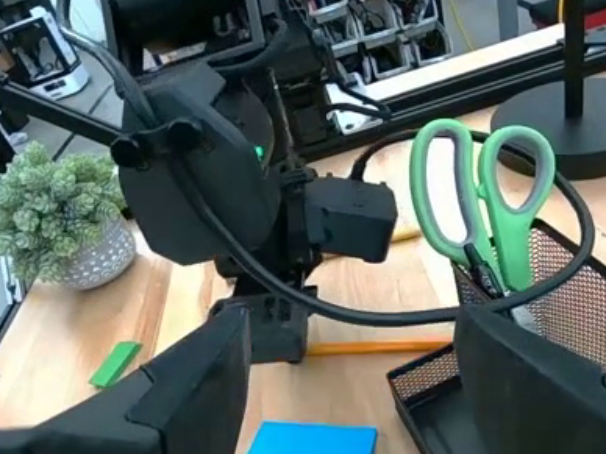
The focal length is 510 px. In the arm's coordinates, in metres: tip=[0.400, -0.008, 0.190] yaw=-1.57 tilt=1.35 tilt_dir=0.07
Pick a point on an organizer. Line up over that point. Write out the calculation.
Organizer: pixel (598, 315)
Going straight down, the gripper lands: below the image
Offset right in the image ≈ 0.096 m
Offset up in the image ≈ 0.097 m
Image right, in the arm's axes = (cos(yaw), sin(yaw)) = (cos(-1.57), sin(-1.57)) = (0.001, -1.000)
Image up, in the arm's axes = (-sin(yaw), cos(yaw)) = (1.000, 0.001)
Move = offset right · image right + offset up · image up = 0.096 · (0.001, -1.000) + 0.097 · (1.000, 0.001) = (0.097, -0.096) m
New position = tip + move = (0.400, -0.008) + (0.097, -0.096) = (0.497, -0.104) m
Length of the move = √(0.097² + (-0.096)²) = 0.136 m
Lined up already (within 0.02 m)? 0.136 ≥ 0.02, so no
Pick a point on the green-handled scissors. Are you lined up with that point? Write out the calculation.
Green-handled scissors: pixel (511, 219)
Going straight down, the gripper lands: below the image
Offset right in the image ≈ 0.071 m
Offset up in the image ≈ 0.135 m
Image right, in the arm's axes = (cos(yaw), sin(yaw)) = (cos(-1.57), sin(-1.57)) = (0.001, -1.000)
Image up, in the arm's axes = (-sin(yaw), cos(yaw)) = (1.000, 0.001)
Move = offset right · image right + offset up · image up = 0.071 · (0.001, -1.000) + 0.135 · (1.000, 0.001) = (0.135, -0.071) m
New position = tip + move = (0.400, -0.008) + (0.135, -0.071) = (0.535, -0.079) m
Length of the move = √(0.135² + (-0.071)²) = 0.153 m
Lined up (within 0.02 m)? 0.153 ≥ 0.02, so no
